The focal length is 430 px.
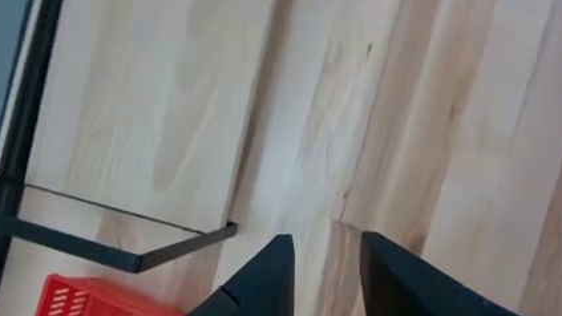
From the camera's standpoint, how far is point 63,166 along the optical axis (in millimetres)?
394

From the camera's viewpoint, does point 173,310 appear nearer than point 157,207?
No

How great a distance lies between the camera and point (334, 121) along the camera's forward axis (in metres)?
0.395

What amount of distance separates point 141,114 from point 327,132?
0.167m

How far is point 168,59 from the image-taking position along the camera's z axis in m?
0.380

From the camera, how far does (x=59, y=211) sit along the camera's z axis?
0.442 m

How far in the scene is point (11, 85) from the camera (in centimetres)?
46.2

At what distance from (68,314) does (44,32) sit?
0.279 meters

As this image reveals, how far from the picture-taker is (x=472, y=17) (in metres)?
0.377

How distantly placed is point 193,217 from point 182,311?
111 mm

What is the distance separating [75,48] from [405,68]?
0.985 ft

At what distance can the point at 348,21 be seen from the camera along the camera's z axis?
39.8 cm

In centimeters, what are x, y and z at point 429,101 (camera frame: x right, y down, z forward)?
(13.1, -4.9, 38.0)

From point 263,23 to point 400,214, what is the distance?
0.666 feet

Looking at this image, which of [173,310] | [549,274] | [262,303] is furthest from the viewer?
[173,310]

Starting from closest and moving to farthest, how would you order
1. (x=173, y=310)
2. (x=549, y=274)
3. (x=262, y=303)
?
(x=262, y=303)
(x=549, y=274)
(x=173, y=310)

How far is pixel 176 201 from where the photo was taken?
1.218 feet

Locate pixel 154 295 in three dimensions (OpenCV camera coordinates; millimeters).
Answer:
(-124, 136, 418)

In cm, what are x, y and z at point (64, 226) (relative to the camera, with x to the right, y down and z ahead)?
(-22.3, 7.1, 44.0)

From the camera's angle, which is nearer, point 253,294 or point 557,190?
point 253,294

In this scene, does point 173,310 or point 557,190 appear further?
point 173,310

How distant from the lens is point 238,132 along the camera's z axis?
0.364 m

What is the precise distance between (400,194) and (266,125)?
13.8 centimetres
